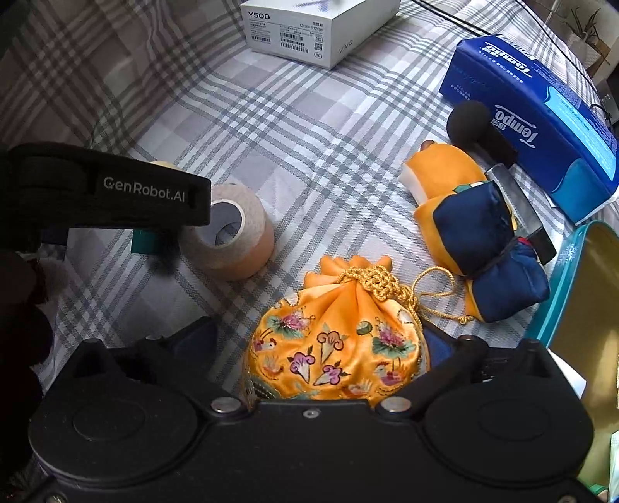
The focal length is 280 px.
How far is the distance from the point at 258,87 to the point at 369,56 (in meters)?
0.11

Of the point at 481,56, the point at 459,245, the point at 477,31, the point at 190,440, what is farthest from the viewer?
the point at 477,31

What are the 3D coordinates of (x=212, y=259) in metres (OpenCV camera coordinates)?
(-0.048, 0.003, 0.133)

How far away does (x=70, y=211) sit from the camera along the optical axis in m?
0.06

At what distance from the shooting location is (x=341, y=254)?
157 millimetres

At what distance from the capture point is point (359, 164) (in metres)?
0.18

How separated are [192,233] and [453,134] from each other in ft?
0.58

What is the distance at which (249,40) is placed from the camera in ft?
0.71

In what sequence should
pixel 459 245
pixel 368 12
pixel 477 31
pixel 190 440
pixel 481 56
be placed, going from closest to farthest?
1. pixel 190 440
2. pixel 459 245
3. pixel 481 56
4. pixel 368 12
5. pixel 477 31

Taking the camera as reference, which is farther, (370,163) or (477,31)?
(477,31)

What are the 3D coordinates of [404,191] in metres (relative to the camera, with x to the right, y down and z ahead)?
(0.058, -0.037, 0.170)

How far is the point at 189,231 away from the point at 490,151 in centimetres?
19.8

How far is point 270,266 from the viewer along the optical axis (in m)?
0.16

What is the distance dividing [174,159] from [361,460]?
20.6 centimetres

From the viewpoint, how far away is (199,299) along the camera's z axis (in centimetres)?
15.0

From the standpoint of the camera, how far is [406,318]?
10.1cm

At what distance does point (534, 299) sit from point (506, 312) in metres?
0.02

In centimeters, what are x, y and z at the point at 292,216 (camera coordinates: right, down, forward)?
(-1.1, -2.0, 16.5)

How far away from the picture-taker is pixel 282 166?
0.18 meters

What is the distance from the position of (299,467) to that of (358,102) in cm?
22.0

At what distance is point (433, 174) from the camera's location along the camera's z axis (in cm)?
13.6

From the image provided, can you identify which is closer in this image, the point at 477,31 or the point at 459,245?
the point at 459,245

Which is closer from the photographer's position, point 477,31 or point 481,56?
point 481,56
